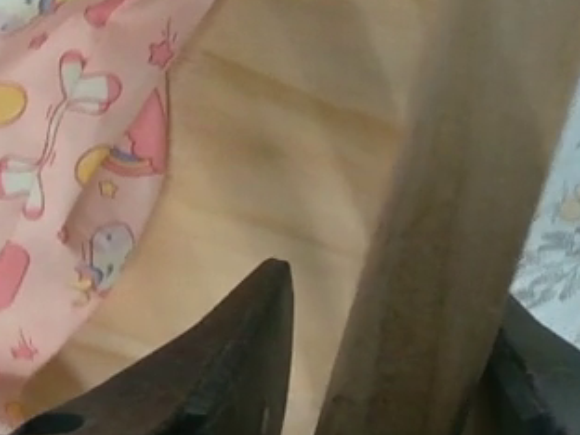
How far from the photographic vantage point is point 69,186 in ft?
0.877

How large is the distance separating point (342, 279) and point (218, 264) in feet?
0.163

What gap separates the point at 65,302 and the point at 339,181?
0.104m

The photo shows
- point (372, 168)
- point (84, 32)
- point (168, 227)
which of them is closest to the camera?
point (84, 32)

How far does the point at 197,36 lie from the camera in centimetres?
29.4

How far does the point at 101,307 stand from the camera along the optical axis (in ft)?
1.071

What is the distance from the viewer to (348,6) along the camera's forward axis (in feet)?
0.915

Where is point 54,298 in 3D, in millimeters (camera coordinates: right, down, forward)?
(-80, 27, 286)

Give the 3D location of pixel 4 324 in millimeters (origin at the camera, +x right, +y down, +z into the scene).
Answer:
(-96, 36, 287)

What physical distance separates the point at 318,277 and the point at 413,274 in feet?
0.679

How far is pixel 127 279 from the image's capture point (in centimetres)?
32.2

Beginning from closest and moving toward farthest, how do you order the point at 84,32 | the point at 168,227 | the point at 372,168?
the point at 84,32
the point at 372,168
the point at 168,227

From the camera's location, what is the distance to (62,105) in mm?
260

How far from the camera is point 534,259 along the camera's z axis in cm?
38.2

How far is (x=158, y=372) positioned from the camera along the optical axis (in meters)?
0.095

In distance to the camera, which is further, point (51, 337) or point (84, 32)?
point (51, 337)

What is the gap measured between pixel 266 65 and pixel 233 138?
0.099ft

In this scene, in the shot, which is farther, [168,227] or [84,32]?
[168,227]

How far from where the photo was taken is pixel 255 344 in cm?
10.1

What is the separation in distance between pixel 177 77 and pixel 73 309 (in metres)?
0.091

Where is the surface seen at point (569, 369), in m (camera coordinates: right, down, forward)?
(0.032, 0.017, 0.090)

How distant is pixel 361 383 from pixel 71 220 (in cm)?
19.5

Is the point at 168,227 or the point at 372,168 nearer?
the point at 372,168
